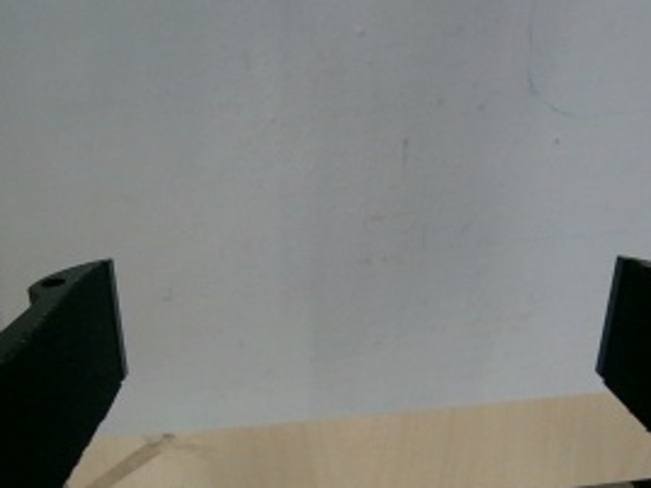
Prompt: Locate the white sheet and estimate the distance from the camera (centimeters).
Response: 336,139, 28.0 cm

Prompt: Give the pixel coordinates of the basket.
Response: I don't see the basket anywhere in the frame.

